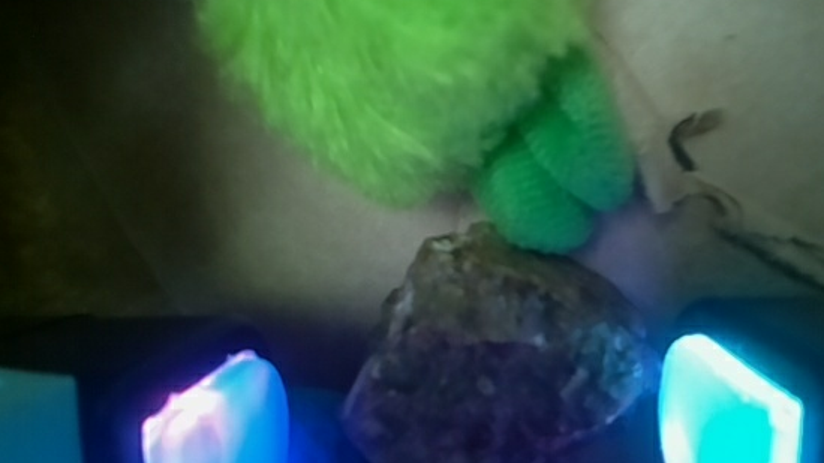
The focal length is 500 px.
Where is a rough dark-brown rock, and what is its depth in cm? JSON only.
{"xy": [511, 352], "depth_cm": 5.3}
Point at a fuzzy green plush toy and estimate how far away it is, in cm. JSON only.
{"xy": [394, 8], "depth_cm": 4.6}
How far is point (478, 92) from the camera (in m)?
0.049
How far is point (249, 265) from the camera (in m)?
0.086
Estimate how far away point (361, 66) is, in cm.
4.8
